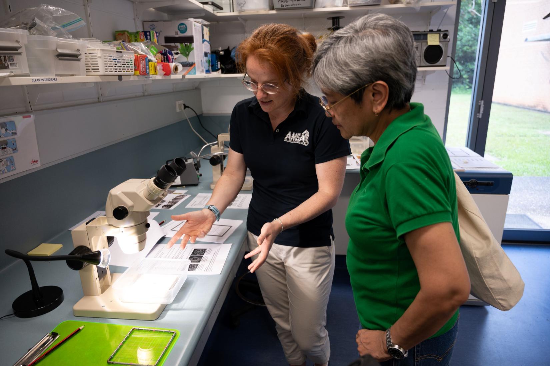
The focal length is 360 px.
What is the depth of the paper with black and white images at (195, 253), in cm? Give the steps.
Opposite edges: (147, 256), (227, 256)
Physical span: about 32.8 cm
Span in pixels = 227 - 147 = 80 px
Depth = focal length * physical span / span in pixels = 360 * 32.8 / 80 = 147.6 cm
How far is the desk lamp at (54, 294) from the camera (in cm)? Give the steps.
Opposite edges: (5, 252), (110, 254)
Physical span: about 32.5 cm
Span in pixels = sqrt((110 - 5)^2 + (254 - 252)^2) = 105 px
Depth = focal length * physical span / span in pixels = 360 * 32.5 / 105 = 111.4 cm
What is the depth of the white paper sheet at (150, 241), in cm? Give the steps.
Opposite edges: (109, 264), (164, 232)
Physical span: about 26.2 cm
Span in pixels = sqrt((164 - 109)^2 + (264 - 232)^2) = 64 px
Depth = focal length * physical span / span in pixels = 360 * 26.2 / 64 = 147.4 cm
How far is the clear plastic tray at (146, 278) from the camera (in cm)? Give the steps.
Opposite edges: (116, 280), (184, 283)
Physical span: about 23.2 cm
Span in pixels = sqrt((184 - 116)^2 + (283 - 280)^2) = 68 px
Depth = focal length * physical span / span in pixels = 360 * 23.2 / 68 = 122.8 cm
